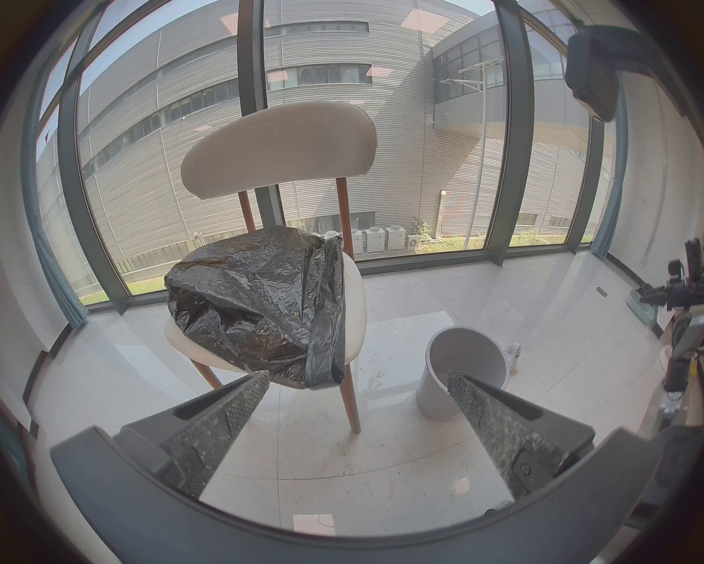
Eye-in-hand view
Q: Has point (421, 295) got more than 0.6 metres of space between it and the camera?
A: yes
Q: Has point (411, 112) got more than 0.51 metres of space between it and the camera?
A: yes
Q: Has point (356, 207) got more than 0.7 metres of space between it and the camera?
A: yes
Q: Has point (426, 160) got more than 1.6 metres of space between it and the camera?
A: no
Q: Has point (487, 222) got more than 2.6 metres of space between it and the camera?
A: no
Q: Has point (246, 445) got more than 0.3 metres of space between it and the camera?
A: yes
